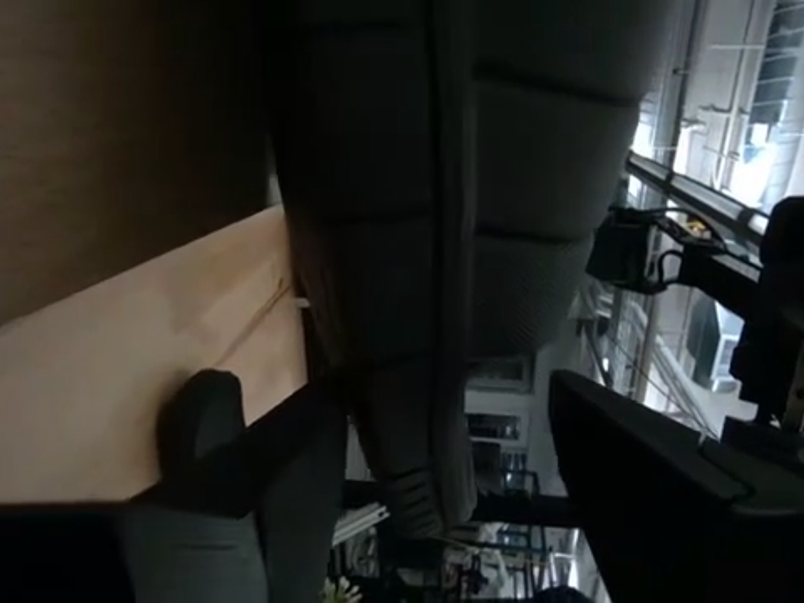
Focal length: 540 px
the dark sole at (431, 200) gripper-relative location ... 1 centimetre left / 4 centimetres up / 1 centimetre back
